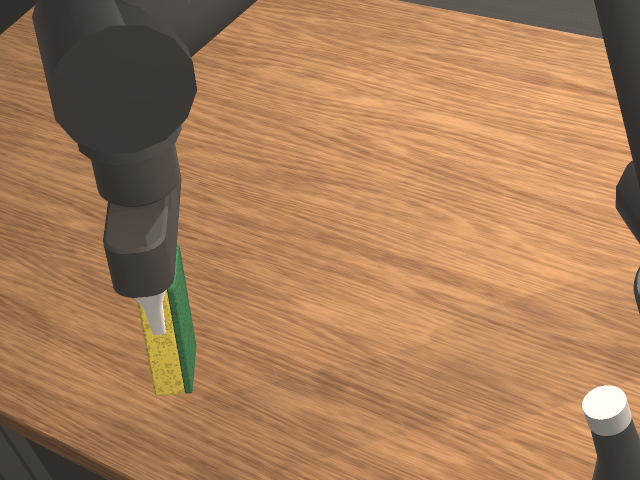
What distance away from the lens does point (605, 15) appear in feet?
4.043

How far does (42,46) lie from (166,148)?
11.5cm

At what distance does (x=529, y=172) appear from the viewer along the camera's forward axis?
1.664m

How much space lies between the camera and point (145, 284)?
46.57 inches

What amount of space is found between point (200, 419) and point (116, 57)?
0.543 meters

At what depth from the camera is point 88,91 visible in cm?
110.5

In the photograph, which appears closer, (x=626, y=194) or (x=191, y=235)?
(x=626, y=194)

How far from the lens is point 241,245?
5.670 feet

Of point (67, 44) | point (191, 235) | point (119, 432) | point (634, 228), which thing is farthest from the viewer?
point (191, 235)

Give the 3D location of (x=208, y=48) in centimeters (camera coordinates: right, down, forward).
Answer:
(-13.9, -23.9, 204.3)

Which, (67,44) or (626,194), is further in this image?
(626,194)

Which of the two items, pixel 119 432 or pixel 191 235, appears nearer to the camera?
pixel 119 432

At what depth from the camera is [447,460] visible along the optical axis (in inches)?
55.66

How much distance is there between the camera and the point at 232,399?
155.8 centimetres

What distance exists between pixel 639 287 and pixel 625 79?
0.248 meters

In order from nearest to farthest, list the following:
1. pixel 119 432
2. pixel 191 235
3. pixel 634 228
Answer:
pixel 634 228
pixel 119 432
pixel 191 235

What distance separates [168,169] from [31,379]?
54.9cm

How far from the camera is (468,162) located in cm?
170.8

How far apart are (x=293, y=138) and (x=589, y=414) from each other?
2.667 feet

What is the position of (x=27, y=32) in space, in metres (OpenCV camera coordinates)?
(-0.398, -0.283, 2.226)

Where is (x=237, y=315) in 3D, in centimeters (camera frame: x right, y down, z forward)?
(-8.3, 7.6, 164.6)

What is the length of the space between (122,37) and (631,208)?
0.510 metres

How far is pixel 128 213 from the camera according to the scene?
119.8 cm
